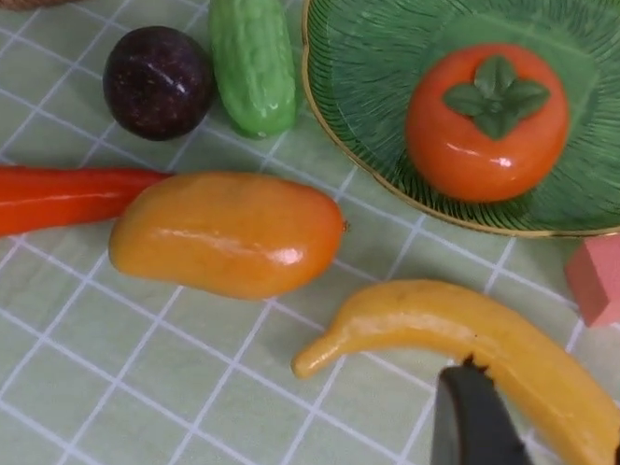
the surface at (123, 348) depth ... 44.4 centimeters.
real distance the surface at (83, 302) to the surface at (113, 165) ... 8.9 centimeters.
camera range to the surface at (56, 310) ... 45.3 centimeters.
the surface at (243, 106) observed depth ... 47.4 centimeters.
